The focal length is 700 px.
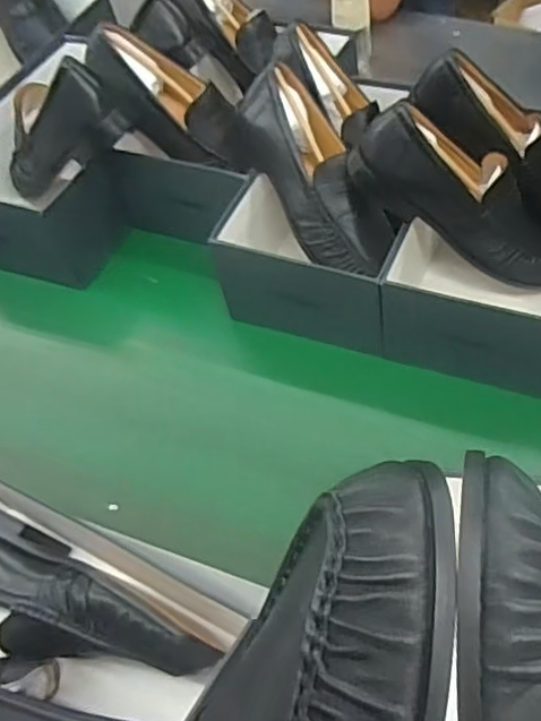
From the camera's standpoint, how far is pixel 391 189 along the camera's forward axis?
732 millimetres

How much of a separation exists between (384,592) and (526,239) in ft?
2.105

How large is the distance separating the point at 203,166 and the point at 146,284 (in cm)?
16.1

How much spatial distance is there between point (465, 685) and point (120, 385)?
2.194ft

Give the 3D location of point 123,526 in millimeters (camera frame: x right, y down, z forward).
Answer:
(-139, 169, 717)

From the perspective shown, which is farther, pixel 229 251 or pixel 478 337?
pixel 229 251

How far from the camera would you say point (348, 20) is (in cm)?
109.3

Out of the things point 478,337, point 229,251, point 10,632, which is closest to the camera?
point 10,632

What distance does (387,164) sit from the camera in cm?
71.2

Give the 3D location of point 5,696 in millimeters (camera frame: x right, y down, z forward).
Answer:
(-187, 246, 521)

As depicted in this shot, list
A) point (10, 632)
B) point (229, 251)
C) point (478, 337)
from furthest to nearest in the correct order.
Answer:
1. point (229, 251)
2. point (478, 337)
3. point (10, 632)

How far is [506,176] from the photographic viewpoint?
2.398 feet

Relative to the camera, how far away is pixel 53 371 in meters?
0.863

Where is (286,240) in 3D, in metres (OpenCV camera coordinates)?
(0.028, -0.140, 0.894)

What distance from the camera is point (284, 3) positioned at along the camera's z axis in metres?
1.284

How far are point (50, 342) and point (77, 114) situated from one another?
26.4 cm

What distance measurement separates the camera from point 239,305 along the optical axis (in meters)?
0.821

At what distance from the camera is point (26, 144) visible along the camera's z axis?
94.9 centimetres

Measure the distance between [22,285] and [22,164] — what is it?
0.146 meters

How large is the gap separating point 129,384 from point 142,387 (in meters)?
0.016

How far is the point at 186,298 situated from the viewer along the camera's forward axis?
3.114 ft
